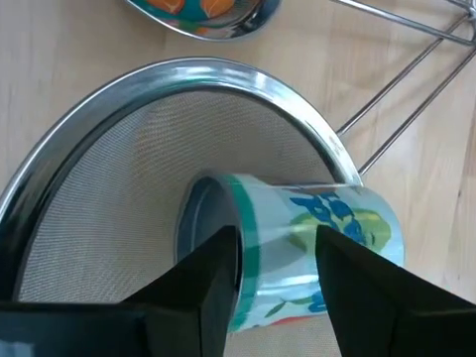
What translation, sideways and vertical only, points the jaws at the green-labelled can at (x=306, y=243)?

Right: 0.011 m, down: 0.002 m

